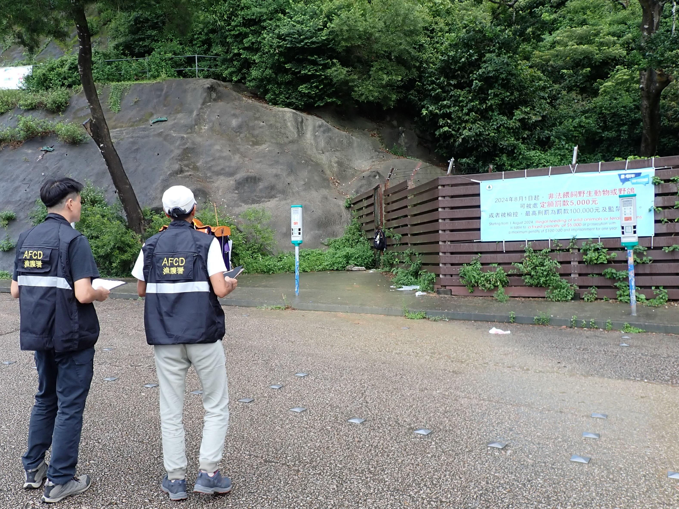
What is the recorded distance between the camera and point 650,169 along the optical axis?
9930mm

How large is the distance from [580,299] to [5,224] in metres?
19.8

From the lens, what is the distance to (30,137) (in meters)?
23.9

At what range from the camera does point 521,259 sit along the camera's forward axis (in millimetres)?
10684

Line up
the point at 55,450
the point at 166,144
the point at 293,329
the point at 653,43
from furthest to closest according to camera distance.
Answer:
the point at 166,144
the point at 653,43
the point at 293,329
the point at 55,450

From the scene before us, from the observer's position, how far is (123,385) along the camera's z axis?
5.51 metres

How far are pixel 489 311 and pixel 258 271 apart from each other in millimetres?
8818

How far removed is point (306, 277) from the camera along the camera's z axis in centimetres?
1518

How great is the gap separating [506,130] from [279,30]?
11.1 m

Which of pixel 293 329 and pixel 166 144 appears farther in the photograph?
pixel 166 144

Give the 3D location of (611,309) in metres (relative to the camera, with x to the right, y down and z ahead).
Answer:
(4.69, 0.96, 9.33)

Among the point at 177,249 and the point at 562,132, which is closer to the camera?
the point at 177,249

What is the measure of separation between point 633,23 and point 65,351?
3248cm

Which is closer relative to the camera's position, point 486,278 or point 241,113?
point 486,278

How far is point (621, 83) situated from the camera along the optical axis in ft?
82.5

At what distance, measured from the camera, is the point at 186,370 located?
3.33m

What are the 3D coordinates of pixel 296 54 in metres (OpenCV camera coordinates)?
(-2.04, -9.38, 25.32)

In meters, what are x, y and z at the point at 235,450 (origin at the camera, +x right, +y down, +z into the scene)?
(-0.75, 1.42, 3.91)

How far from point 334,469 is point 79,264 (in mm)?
2081

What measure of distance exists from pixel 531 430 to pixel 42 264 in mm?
3672

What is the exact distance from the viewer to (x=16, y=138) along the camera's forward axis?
2392 centimetres

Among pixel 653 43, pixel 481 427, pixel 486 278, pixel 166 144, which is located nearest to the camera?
pixel 481 427

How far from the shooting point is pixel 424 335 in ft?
25.9
